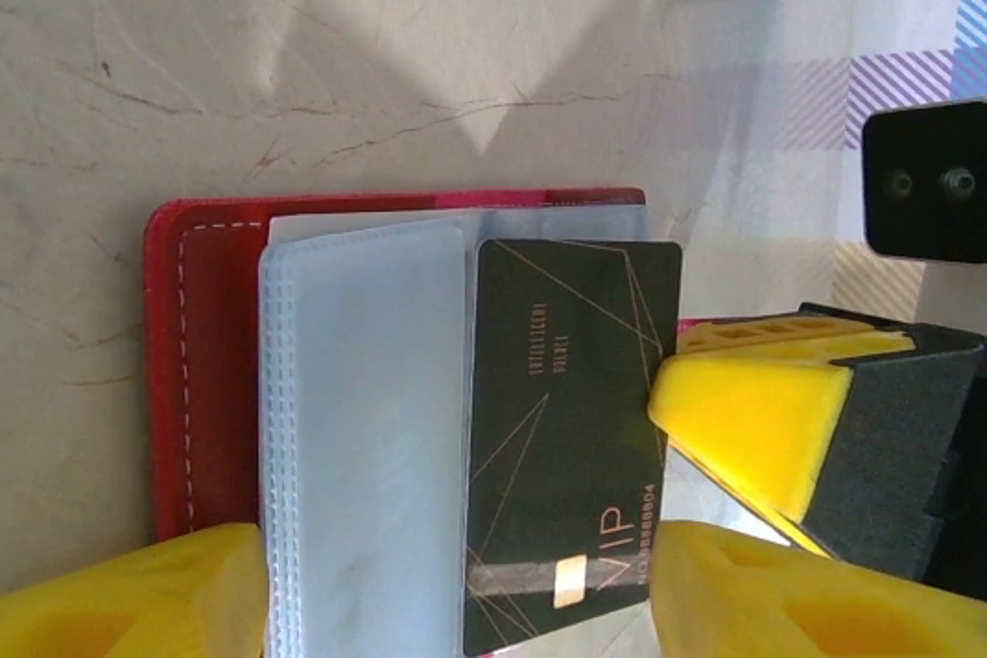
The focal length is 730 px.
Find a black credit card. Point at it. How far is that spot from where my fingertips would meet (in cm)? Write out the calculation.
Where the fingertips would meet: at (457, 562), depth ≈ 9.3 cm
Black credit card: at (572, 434), depth ≈ 15.3 cm
Forward = object depth - fingertip depth = 15.3 - 9.3 = 6.0 cm
Right of the fingertips ≈ 2.5 cm
Down from the fingertips ≈ -0.4 cm
Distance = sqrt(forward^2 + right^2 + down^2) = sqrt(6.0^2 + 2.5^2 + (-0.4)^2) = 6.5 cm
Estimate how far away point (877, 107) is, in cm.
67.9
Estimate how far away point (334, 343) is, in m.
0.097
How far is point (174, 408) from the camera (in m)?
0.086
